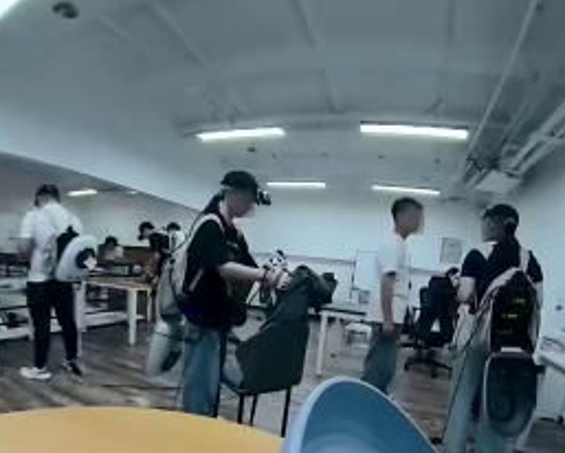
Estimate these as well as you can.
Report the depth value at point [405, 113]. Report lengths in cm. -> About 490.3cm
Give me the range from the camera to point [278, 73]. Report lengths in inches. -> About 177.4in
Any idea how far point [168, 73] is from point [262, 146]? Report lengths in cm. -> About 235.5cm
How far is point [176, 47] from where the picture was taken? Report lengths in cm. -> About 398.5cm
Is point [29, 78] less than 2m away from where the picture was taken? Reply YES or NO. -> NO
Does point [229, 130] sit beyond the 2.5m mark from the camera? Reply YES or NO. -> YES
